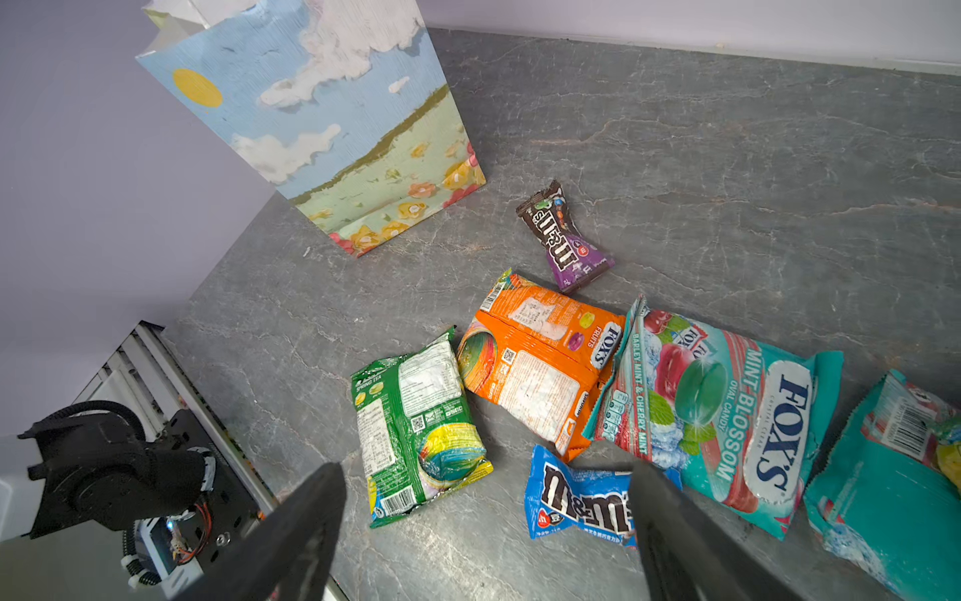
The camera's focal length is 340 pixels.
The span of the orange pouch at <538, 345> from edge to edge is 5 in.
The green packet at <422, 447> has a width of 4 in.
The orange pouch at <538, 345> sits 12 in from the camera.
